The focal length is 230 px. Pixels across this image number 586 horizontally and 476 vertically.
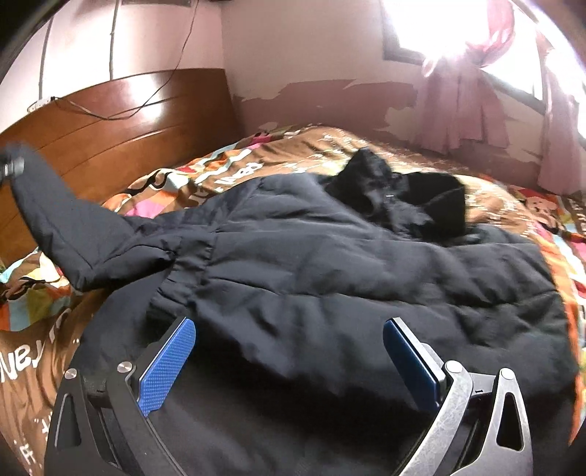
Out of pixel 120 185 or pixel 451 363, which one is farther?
pixel 120 185

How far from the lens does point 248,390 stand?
130mm

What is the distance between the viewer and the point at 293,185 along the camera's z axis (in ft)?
1.09

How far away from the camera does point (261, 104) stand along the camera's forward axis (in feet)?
3.48

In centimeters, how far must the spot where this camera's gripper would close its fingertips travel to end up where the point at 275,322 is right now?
3.1

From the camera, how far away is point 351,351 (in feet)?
0.44

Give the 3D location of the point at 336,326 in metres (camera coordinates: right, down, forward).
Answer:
(0.033, 0.049, 0.148)

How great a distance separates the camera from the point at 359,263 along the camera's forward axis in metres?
0.20

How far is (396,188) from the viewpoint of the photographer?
1.183ft

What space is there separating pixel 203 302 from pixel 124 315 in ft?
0.30

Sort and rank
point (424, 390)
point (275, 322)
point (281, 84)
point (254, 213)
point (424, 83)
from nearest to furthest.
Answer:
point (424, 390), point (275, 322), point (254, 213), point (424, 83), point (281, 84)

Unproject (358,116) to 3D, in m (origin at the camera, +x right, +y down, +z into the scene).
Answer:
(0.331, -0.665, 0.898)

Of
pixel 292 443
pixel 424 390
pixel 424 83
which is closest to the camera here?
pixel 424 390

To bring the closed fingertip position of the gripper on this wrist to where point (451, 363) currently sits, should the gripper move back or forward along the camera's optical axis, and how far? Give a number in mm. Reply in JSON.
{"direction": "back", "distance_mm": 66}

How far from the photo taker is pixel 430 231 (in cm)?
29.1

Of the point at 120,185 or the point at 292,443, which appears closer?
the point at 292,443

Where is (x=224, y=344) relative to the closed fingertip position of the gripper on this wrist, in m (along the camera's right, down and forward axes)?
(-0.044, 0.023, 0.009)

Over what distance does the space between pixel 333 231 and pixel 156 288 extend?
20.8 cm

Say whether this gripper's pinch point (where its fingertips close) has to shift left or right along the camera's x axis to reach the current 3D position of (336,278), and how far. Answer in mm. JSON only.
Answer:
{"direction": "right", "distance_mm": 38}

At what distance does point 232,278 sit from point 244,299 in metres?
0.03

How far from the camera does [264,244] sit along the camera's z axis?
0.727 feet

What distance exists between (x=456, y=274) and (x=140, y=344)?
0.30m

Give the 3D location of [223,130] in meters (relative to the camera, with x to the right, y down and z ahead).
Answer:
(-0.362, -0.680, 1.061)

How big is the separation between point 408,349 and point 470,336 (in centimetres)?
12.6

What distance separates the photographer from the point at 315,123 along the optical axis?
3.054ft

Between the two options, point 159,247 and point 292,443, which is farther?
point 159,247

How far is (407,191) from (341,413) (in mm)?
371
